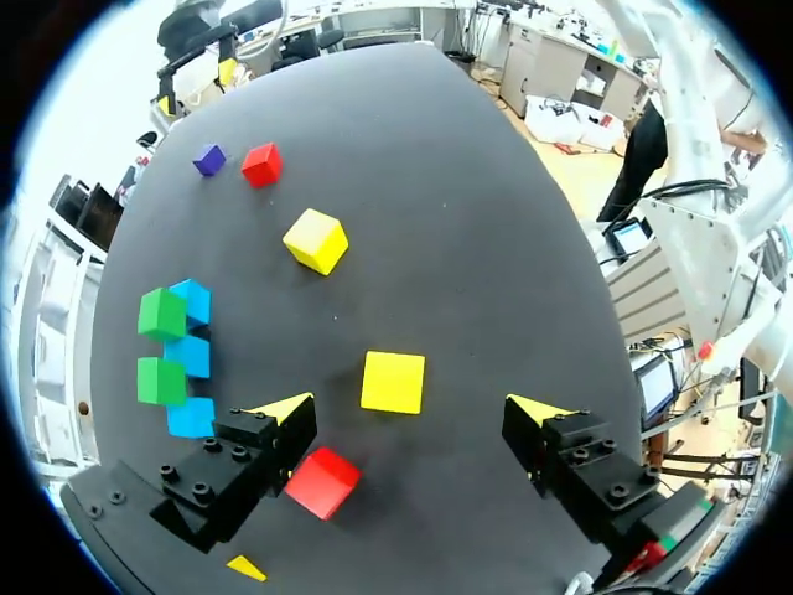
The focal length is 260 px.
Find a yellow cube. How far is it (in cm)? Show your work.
Location: (392, 379)
Opposite edges: (364, 379), (423, 385)
Span in pixels = √((423 - 364)² + (385 - 379)²) = 59 px
Physical span ≈ 3.0 cm
Depth = focal length × physical span / span in pixels = 260 × 3.0 / 59 = 13.2 cm
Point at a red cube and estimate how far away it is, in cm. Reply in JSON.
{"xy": [322, 480], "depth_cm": 11.1}
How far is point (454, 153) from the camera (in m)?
0.221
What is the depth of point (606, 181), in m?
1.223
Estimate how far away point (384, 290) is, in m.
0.176
